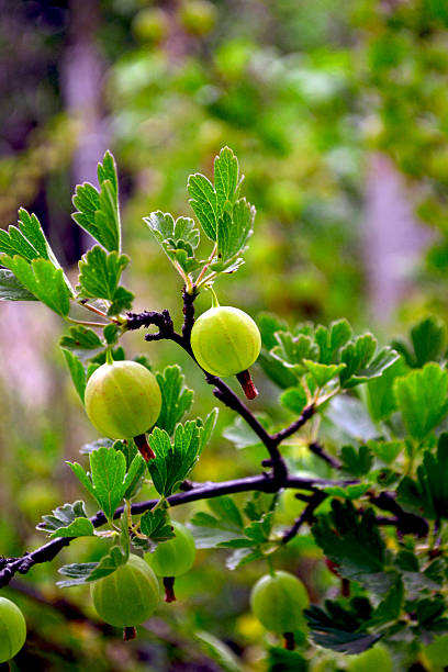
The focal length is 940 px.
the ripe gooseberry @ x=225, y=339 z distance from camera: 22 cm
